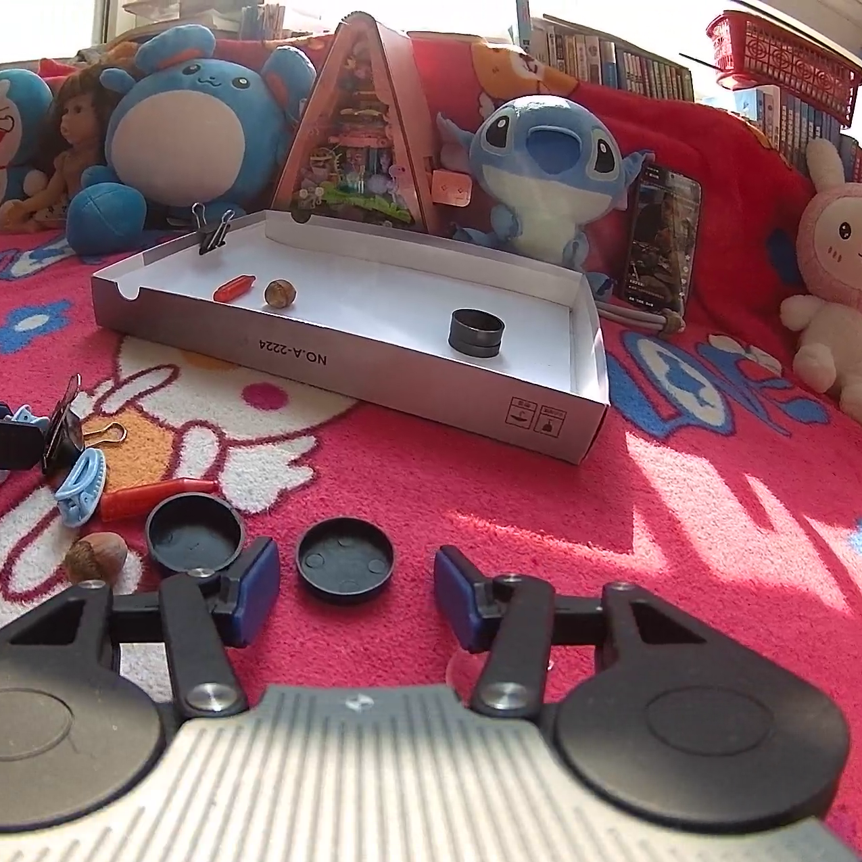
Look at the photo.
Operator: Give your best guess for how wide the black lid @ [345, 558] is. I need it in centimeters. Roughly is fine. Digits only.
Robot: 3
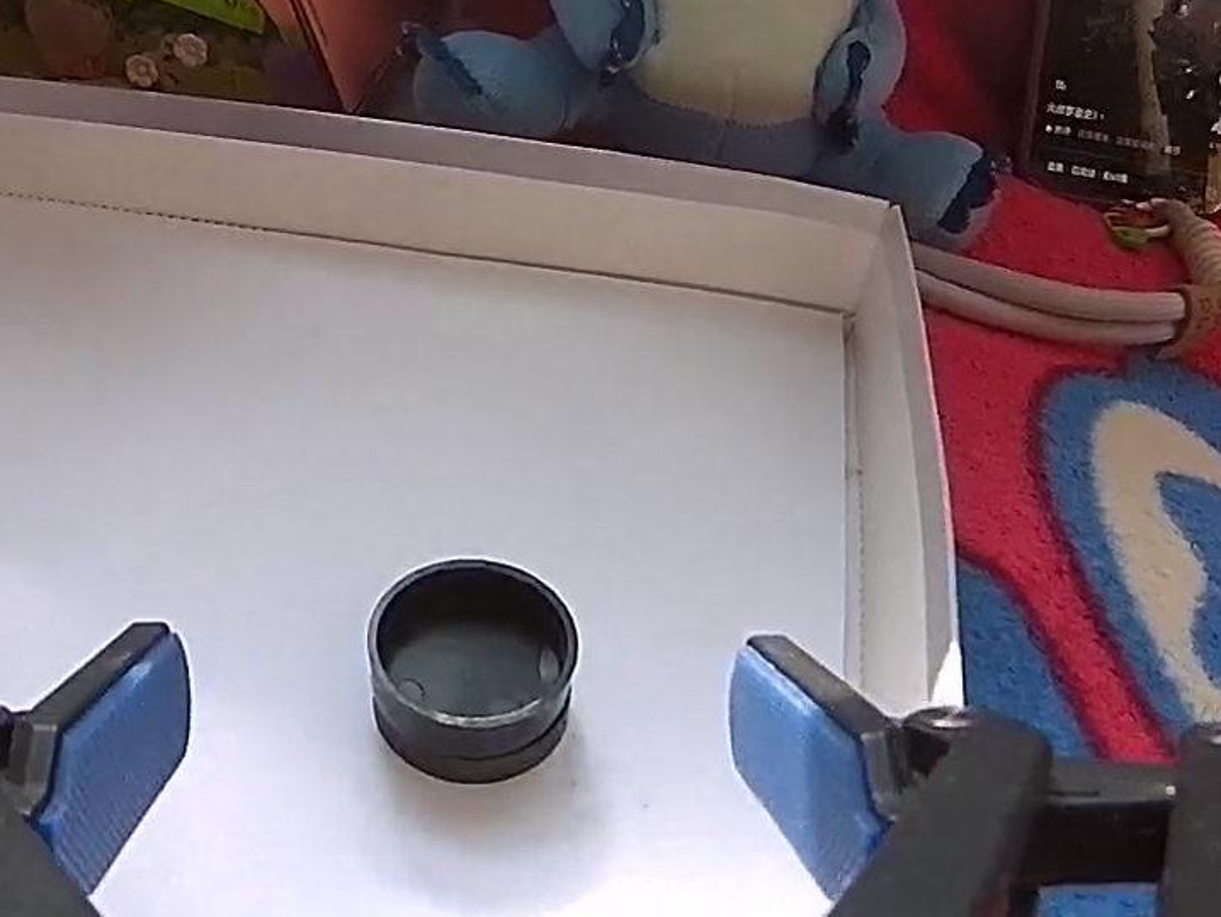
Operator: Give your best guess for how wide the black round cap @ [471, 649] is. I need it in centimeters. Roughly is fine. Digits only.
Robot: 3
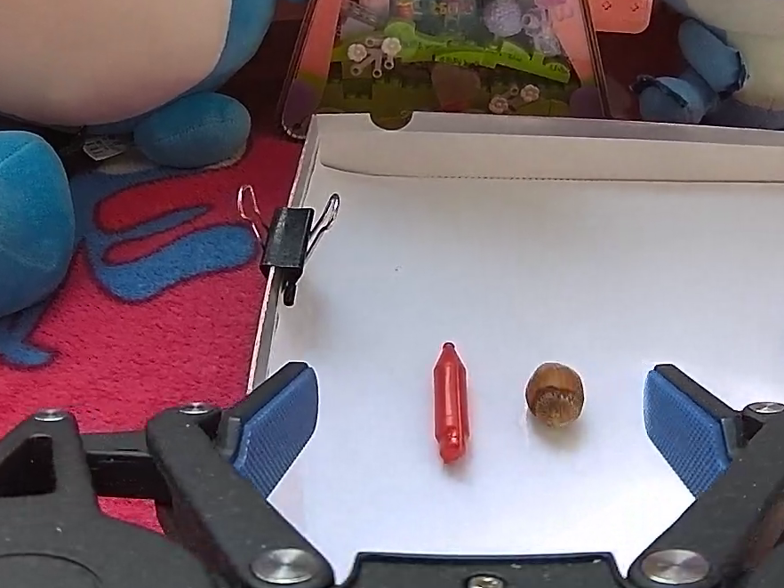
Operator: Give your best guess for how wide the brown nut @ [556, 391] is. I need it in centimeters. Roughly is fine. Digits only.
Robot: 2
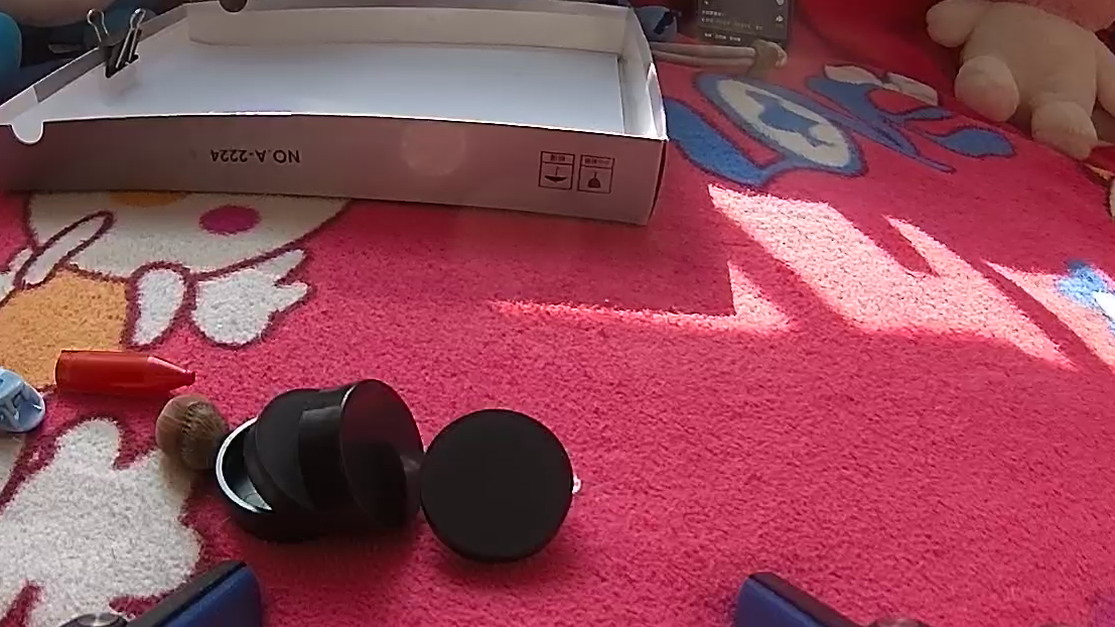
Operator: Give your best guess for how wide the flat black disc @ [499, 483] is. I need it in centimeters. Roughly is fine. Digits only.
Robot: 3
